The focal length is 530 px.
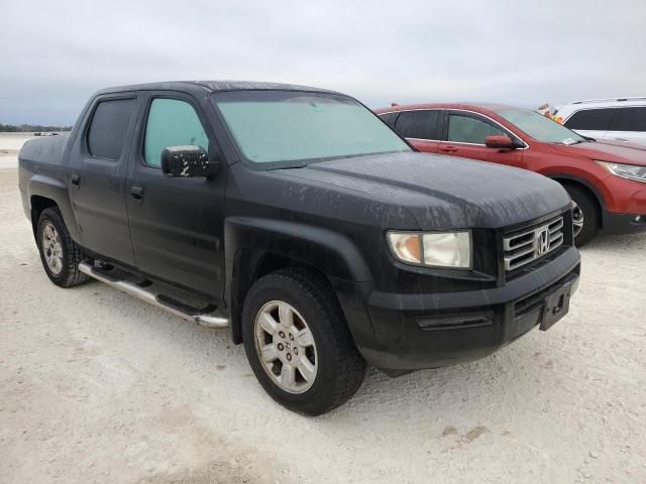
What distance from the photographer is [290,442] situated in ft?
8.81

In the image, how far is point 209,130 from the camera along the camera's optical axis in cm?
316

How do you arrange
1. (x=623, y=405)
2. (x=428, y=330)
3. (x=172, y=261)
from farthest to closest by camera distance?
(x=172, y=261) > (x=623, y=405) > (x=428, y=330)

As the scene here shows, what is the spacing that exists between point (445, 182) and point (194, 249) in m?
1.58

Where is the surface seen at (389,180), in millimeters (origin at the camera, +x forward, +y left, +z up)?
(2723, -340, 314)

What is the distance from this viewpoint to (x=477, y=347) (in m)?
2.42

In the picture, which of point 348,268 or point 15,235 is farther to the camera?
point 15,235

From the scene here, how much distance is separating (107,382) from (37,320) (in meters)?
1.44

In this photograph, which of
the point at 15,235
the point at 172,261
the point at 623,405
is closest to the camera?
the point at 623,405

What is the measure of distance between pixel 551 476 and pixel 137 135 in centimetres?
326

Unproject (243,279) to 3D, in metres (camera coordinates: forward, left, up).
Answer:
(3.04, 0.45, -0.22)

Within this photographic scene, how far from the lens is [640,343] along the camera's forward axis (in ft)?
11.9

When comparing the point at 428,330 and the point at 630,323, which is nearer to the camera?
the point at 428,330

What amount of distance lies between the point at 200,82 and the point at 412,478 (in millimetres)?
2709

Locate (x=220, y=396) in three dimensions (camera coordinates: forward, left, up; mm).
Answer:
(3109, 601, -909)

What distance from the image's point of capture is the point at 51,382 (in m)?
3.29

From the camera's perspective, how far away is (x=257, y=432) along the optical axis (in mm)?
2770

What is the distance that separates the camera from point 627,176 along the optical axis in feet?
19.2

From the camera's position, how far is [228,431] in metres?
2.78

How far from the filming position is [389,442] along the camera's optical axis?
2.68 meters

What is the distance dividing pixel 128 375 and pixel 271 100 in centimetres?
201

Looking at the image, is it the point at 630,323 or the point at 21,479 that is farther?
the point at 630,323

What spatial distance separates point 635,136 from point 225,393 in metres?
9.04
